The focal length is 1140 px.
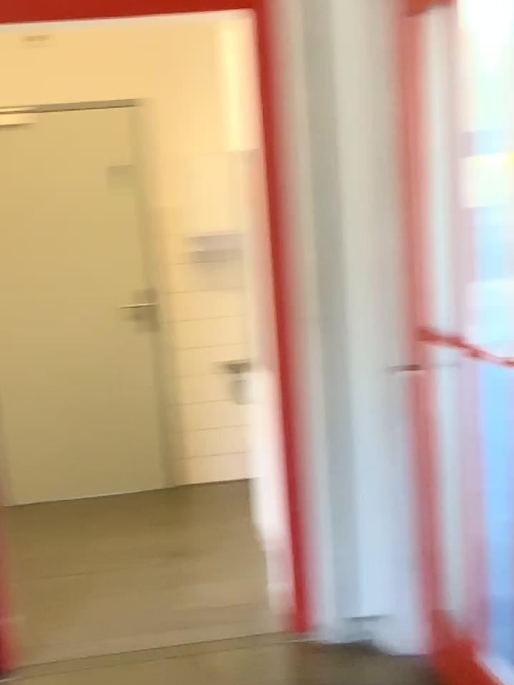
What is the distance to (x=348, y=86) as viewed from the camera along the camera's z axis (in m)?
3.67

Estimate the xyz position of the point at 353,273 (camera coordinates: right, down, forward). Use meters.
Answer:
(0.31, -0.22, 3.73)

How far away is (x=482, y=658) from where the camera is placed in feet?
10.3

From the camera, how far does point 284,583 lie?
159 inches

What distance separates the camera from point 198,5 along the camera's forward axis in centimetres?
368

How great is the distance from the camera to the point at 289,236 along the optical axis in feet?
12.4

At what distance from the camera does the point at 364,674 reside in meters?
3.62

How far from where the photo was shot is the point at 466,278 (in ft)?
10.6

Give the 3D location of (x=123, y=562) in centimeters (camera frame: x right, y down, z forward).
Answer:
(-58, 96, 492)

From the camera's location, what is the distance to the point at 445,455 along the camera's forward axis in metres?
3.42

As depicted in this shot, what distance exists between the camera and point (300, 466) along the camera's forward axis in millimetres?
3876
